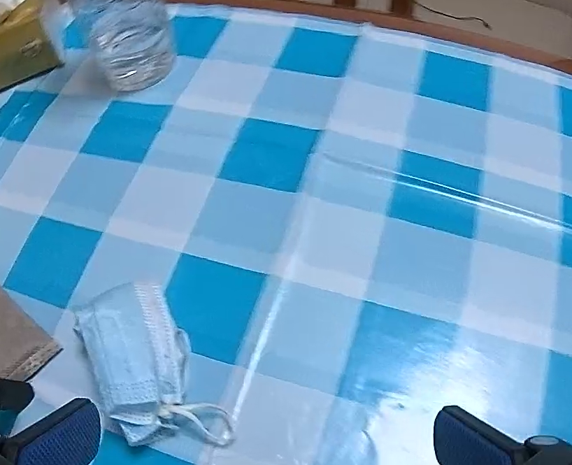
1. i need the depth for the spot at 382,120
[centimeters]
approx. 34.2 centimeters
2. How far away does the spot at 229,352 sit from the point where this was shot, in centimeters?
approx. 26.5 centimeters
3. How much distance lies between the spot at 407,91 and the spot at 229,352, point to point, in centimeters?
approx. 22.0 centimeters
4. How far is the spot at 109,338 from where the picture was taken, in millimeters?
approx. 236 millimeters
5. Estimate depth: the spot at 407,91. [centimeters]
approx. 35.7 centimeters
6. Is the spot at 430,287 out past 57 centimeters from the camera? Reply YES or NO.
NO
